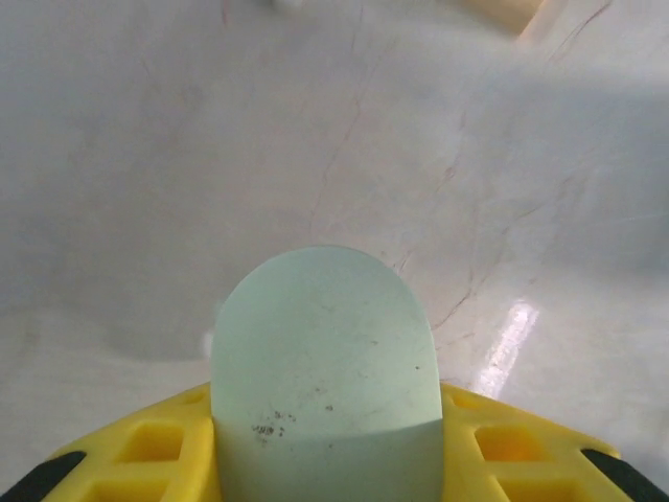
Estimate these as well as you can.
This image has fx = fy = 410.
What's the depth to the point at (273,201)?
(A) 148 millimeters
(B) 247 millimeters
A
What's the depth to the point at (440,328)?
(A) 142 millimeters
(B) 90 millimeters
A
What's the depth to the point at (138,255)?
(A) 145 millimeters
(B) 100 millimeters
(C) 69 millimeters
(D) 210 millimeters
A
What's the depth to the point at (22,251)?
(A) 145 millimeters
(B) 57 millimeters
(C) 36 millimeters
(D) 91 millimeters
A
